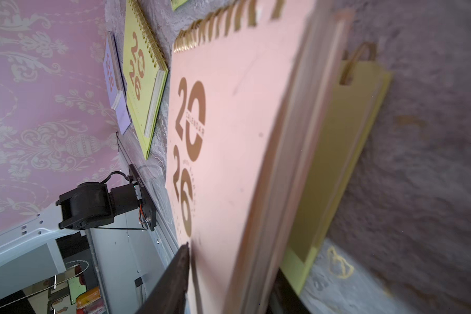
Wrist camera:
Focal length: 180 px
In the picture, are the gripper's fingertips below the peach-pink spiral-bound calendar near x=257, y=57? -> Yes.
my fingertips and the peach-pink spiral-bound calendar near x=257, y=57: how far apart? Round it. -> 9cm.
